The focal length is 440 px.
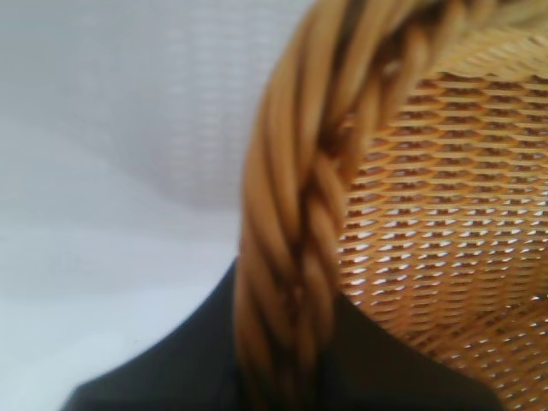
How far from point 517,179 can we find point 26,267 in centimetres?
21.4

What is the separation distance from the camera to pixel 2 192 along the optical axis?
0.608ft

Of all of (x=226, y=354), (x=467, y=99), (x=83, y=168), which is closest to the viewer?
(x=226, y=354)

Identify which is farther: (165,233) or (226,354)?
(165,233)

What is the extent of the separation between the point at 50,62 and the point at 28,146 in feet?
0.12

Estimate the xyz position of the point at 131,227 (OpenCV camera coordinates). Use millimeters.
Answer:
(-70, 16, 209)

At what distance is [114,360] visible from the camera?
0.24m

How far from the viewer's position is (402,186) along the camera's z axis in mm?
167

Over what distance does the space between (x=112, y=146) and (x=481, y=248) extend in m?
0.16

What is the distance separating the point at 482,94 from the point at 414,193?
43 millimetres

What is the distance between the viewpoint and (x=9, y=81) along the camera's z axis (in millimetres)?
171

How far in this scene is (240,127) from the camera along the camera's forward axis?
20.6 cm

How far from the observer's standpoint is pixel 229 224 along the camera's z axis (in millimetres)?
225

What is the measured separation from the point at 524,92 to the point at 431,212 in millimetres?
56

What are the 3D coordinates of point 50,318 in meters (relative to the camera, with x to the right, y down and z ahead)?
(-0.110, 0.060, 0.214)

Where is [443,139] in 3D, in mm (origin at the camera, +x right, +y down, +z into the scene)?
(60, -20, 163)

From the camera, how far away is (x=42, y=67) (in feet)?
0.56

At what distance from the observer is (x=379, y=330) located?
7.9 centimetres

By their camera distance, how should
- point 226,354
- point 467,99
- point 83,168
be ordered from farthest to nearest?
point 83,168 → point 467,99 → point 226,354

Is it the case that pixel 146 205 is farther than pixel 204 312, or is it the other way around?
pixel 146 205

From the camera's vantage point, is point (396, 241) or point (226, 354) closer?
point (226, 354)

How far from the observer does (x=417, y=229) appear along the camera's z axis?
0.18m

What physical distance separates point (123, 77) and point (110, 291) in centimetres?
10.4
